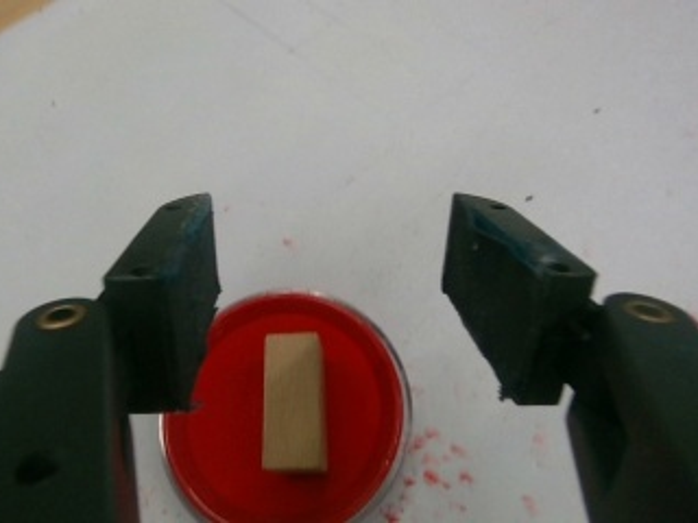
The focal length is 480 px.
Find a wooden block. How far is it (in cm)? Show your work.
Location: (293, 375)
Edges: (294, 334), (294, 471)
Size in pixels = 471 − 334 = 137 px
Actual size ≈ 4.0 cm
Depth = focal length × actual size ÷ size in pixels = 480 × 4.0 ÷ 137 = 14.0 cm
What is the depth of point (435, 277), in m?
0.18
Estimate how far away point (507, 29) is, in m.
0.23
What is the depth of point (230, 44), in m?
0.25
